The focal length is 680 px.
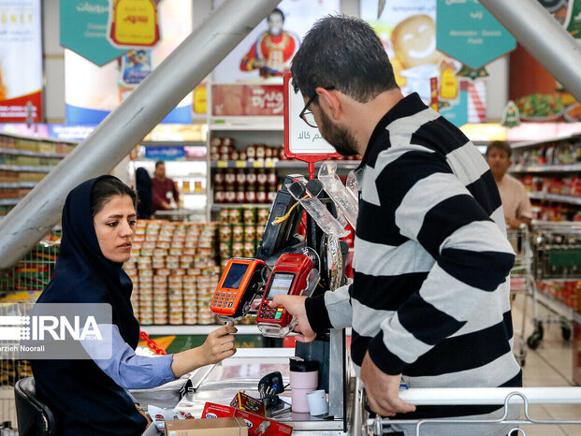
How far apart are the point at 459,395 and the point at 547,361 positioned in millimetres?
4944

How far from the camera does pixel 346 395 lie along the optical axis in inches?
72.4

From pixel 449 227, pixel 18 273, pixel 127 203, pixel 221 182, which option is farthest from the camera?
pixel 221 182

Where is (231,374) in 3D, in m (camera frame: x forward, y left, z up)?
(2.39, 0.21, -0.55)

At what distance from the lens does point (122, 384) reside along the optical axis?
1997mm

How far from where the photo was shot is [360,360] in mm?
1469

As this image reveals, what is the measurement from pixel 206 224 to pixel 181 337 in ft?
3.01

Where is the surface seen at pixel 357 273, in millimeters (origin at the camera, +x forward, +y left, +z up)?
(1406, -140, -116)

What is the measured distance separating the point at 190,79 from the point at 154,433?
133 centimetres

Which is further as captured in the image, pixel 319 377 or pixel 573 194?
pixel 573 194

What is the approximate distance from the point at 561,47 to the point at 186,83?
136cm

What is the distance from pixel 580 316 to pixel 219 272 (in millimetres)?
2744

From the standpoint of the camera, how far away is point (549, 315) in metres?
7.33

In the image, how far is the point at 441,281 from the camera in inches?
48.0

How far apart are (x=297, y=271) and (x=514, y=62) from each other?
42.0 ft

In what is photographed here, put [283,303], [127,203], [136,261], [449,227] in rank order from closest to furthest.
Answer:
[449,227] < [283,303] < [127,203] < [136,261]

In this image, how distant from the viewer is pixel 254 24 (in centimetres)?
255

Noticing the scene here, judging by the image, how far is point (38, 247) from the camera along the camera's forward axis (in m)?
3.83

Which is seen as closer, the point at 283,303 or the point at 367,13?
the point at 283,303

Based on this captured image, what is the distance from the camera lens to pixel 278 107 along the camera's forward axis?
23.2 feet

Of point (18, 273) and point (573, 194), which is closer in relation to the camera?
point (18, 273)

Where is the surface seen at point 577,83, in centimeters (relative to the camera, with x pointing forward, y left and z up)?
(236, -101, 47)

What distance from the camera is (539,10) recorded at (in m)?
2.36
